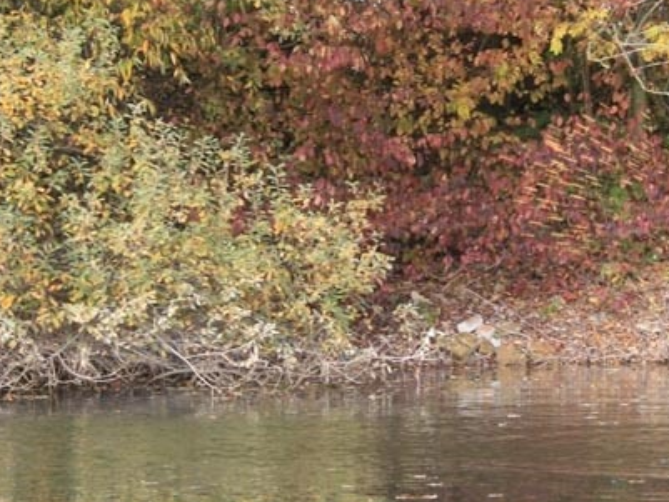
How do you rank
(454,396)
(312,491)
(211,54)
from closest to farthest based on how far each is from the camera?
(312,491) < (454,396) < (211,54)

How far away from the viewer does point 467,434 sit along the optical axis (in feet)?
48.7

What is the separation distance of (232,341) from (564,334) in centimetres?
420

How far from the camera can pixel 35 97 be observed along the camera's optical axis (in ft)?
58.8

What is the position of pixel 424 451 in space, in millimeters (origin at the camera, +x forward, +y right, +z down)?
(13976, 507, 1127)

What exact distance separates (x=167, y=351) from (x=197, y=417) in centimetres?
207

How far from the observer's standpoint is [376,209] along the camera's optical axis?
20.6 metres

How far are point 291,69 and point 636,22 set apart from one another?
10.6 ft

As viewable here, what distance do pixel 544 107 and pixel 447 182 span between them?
5.21 ft

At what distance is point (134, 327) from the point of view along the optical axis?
59.9ft

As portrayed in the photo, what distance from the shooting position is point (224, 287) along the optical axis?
59.7 ft

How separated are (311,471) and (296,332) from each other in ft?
18.8

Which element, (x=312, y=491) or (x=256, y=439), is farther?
(x=256, y=439)

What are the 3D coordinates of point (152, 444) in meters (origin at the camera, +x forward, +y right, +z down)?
(14.56, -1.06, 1.13)

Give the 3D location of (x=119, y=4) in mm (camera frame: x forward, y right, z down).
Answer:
(19675, -1700, -1952)

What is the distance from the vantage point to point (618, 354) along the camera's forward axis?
68.7 feet

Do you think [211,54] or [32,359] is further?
[211,54]

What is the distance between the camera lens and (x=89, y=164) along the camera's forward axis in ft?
62.2

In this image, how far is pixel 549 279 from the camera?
74.3ft

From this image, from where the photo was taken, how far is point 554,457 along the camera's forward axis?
13.5 meters

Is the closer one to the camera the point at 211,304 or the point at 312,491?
the point at 312,491

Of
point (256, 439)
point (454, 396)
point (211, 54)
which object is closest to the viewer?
point (256, 439)

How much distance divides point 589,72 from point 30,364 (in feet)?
25.6
